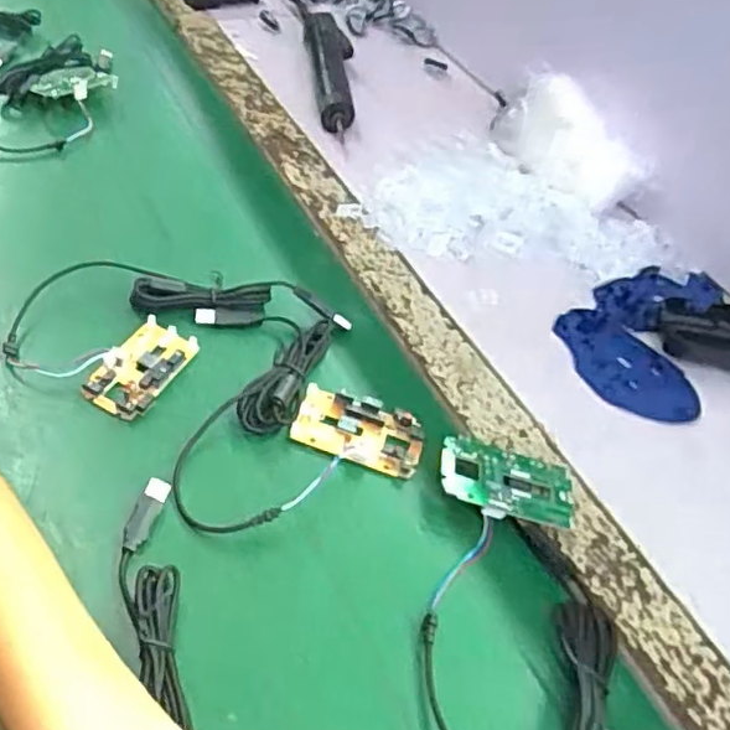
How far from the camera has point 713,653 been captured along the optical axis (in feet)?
1.454

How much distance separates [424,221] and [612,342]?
17.5 cm

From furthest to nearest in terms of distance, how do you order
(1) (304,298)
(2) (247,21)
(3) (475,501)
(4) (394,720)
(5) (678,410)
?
(2) (247,21), (5) (678,410), (1) (304,298), (3) (475,501), (4) (394,720)

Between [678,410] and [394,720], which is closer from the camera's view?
[394,720]

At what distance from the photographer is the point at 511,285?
0.630 m

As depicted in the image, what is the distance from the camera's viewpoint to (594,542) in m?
0.471

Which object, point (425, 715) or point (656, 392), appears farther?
point (656, 392)

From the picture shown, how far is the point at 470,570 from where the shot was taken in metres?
0.438

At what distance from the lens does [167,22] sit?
0.851m

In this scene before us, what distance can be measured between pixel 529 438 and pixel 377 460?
0.108m

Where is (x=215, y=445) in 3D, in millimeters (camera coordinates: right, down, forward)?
(-98, 50, 453)

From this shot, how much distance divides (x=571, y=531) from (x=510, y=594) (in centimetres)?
6.1

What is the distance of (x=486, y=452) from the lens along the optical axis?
0.477 metres

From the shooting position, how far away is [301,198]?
0.651 meters

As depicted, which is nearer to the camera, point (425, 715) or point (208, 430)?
point (425, 715)

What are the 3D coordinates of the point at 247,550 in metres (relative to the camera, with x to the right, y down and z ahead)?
(-0.070, 0.105, 0.412)

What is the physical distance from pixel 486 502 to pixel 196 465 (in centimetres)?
17.3

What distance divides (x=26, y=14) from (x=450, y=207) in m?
0.540

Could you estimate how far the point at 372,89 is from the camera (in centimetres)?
83.1

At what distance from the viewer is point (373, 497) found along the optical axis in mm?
459

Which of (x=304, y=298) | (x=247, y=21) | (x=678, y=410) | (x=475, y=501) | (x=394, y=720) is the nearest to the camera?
(x=394, y=720)

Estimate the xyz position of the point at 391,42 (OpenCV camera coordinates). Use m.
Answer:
(0.021, -0.391, 0.910)

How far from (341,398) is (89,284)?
20.3 cm
